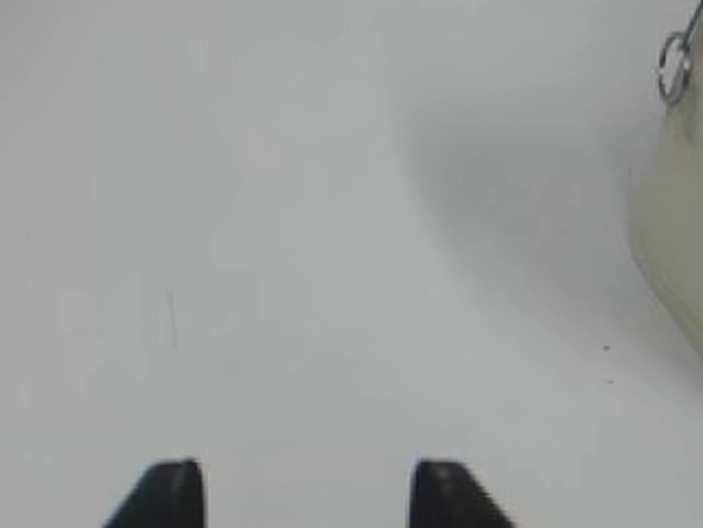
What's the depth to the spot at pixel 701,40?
437mm.

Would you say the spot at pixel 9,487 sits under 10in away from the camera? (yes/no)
No.

